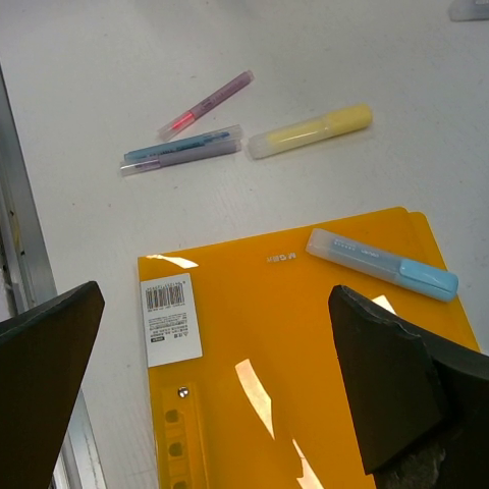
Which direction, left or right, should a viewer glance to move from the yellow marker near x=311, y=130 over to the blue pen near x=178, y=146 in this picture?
left

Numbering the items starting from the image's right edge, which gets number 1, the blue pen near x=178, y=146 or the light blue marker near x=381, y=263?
the light blue marker

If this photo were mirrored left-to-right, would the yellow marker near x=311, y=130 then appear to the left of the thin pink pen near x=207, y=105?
yes

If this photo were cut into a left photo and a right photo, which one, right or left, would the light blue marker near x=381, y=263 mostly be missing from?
left

